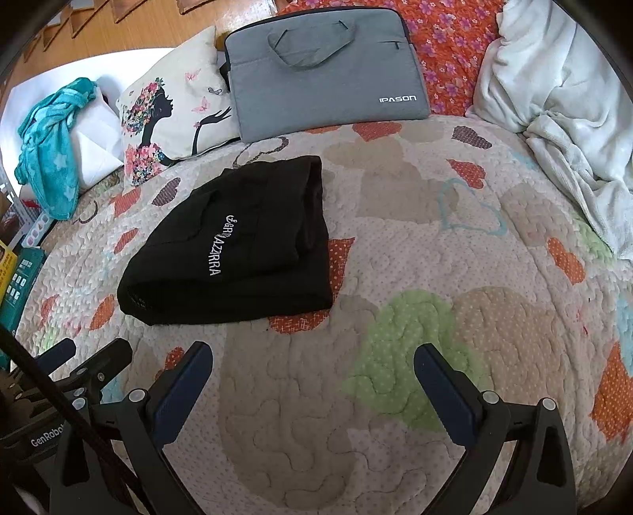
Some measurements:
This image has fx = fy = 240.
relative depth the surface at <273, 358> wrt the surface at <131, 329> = -4.6 centimetres
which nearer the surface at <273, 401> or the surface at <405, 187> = The surface at <273, 401>
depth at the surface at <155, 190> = 42.2 centimetres
